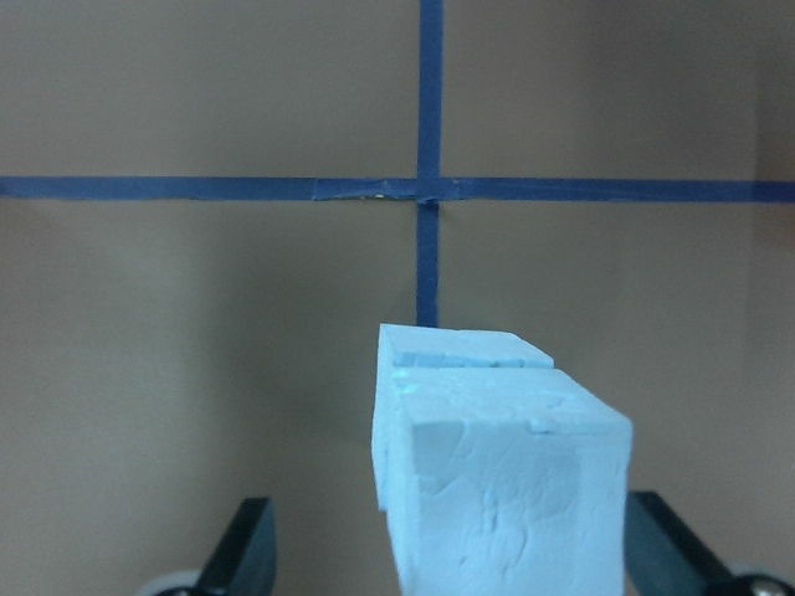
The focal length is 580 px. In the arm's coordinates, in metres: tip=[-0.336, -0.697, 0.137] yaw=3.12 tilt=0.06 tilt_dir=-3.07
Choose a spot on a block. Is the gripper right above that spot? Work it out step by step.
Block: at (509, 458)
Where the gripper would land: (445, 506)
Error right in the picture ≈ 0.015 m
Error up in the picture ≈ 0.019 m
Picture right, in the arm's axes = (cos(yaw), sin(yaw)) = (cos(3.12), sin(3.12)) = (-1.000, 0.022)
Picture up, in the arm's axes = (-sin(yaw), cos(yaw)) = (-0.022, -1.000)
Move = error right * picture right + error up * picture up = 0.015 * (-1.000, 0.022) + 0.019 * (-0.022, -1.000) = (-0.015, -0.019) m
Goal = tip + move = (-0.336, -0.697) + (-0.015, -0.019) = (-0.351, -0.716) m
Distance to move = sqrt((-0.015)^2 + (-0.019)^2) = 0.024 m
Lined up (within 0.02 m)? 0.024 >= 0.02, so no
